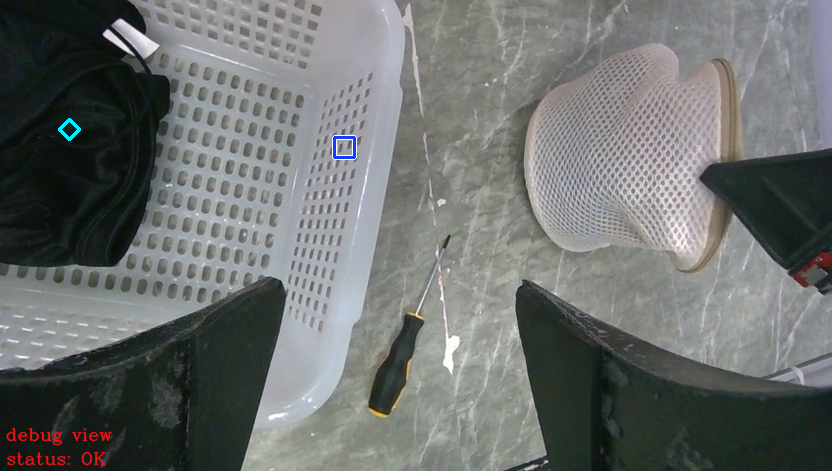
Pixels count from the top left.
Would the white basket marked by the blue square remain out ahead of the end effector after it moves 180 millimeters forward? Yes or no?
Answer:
No
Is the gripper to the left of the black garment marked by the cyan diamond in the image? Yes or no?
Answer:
No
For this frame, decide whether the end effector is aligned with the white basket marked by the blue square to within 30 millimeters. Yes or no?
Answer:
No
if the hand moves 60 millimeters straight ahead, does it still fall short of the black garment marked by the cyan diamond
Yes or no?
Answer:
Yes
